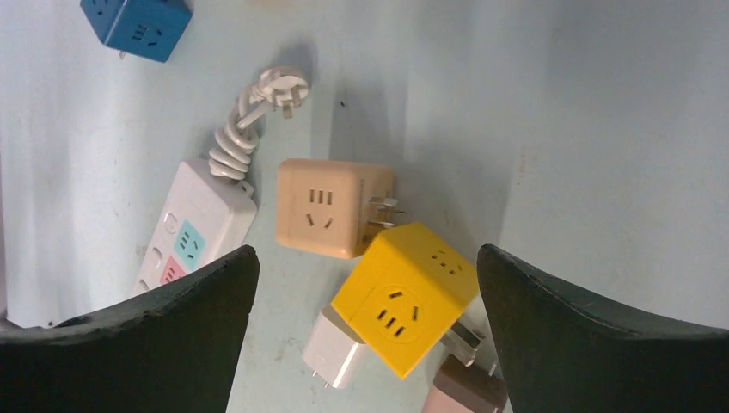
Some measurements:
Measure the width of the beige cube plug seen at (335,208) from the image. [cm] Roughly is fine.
7 cm.

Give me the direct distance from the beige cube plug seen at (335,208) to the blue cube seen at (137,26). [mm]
270 mm.

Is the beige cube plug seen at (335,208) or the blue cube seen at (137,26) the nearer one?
The beige cube plug.

